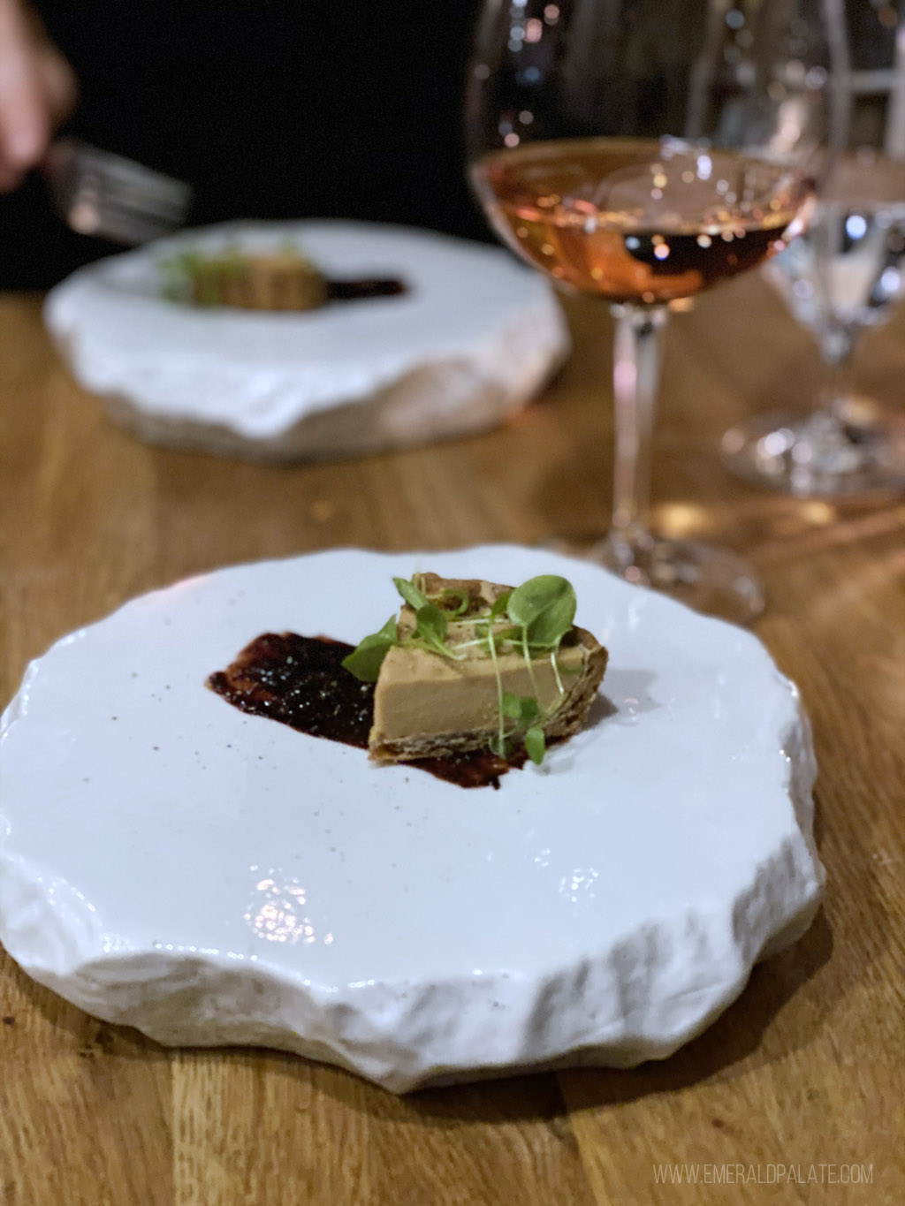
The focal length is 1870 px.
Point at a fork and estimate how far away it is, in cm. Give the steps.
Pixel: (112, 194)
Edge pixels: (42, 168), (184, 221)
Size in pixels = sqrt((184 - 42)^2 + (221 - 168)^2) = 152 px
True size: about 7.7 cm
Distance = focal length * true size / size in pixels = 1870 * 7.7 / 152 = 94.7 cm
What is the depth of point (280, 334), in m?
0.86
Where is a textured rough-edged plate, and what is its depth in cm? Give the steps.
Pixel: (316, 352)
Edge pixels: (63, 352), (566, 337)
Size in pixels = sqrt((566 - 63)^2 + (352 - 337)^2) = 503 px
True size: about 22.9 cm
Distance = focal length * true size / size in pixels = 1870 * 22.9 / 503 = 85.1 cm
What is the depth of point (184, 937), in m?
0.49
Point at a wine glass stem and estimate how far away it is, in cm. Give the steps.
Pixel: (634, 419)
Edge pixels: (629, 549), (638, 307)
Size in pixels = sqrt((638 - 629)^2 + (549 - 307)^2) = 242 px
True size: about 9.5 cm
Distance = focal length * true size / size in pixels = 1870 * 9.5 / 242 = 73.4 cm
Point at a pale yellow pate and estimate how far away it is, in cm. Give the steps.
Pixel: (472, 683)
Edge pixels: (376, 702), (604, 658)
Size in pixels = sqrt((604 - 376)^2 + (702 - 658)^2) = 232 px
True size: about 6.7 cm
Distance = focal length * true size / size in pixels = 1870 * 6.7 / 232 = 54.0 cm
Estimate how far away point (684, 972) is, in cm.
49.8
